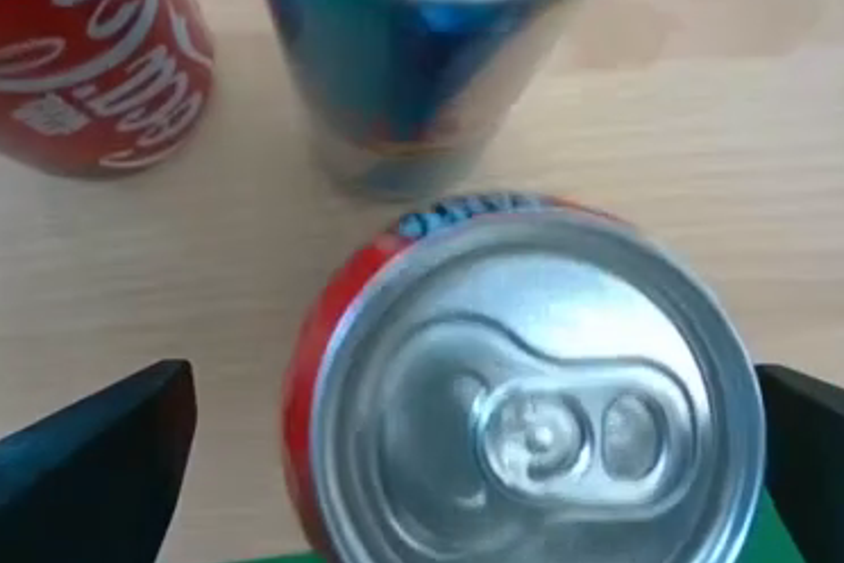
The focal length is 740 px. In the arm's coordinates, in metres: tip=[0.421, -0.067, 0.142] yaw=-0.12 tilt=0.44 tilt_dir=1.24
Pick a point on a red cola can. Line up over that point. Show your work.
Red cola can: pixel (527, 437)
Going straight down, the gripper lands at: (473, 393)
Offset right in the image ~ 0.002 m
Offset up in the image ~ -0.003 m
Image right, in the arm's axes = (cos(yaw), sin(yaw)) = (cos(-0.12), sin(-0.12)) = (0.993, -0.120)
Image up, in the arm's axes = (-sin(yaw), cos(yaw)) = (0.120, 0.993)
Move = offset right * image right + offset up * image up = 0.002 * (0.993, -0.120) + (-0.003) * (0.120, 0.993) = (0.002, -0.003) m
Goal = tip + move = (0.421, -0.067) + (0.002, -0.003) = (0.423, -0.070) m
Distance to move = sqrt(0.002**2 + (-0.003)**2) = 0.004 m
Lined up to begin with (within 0.02 m)? 0.004 < 0.02, so yes
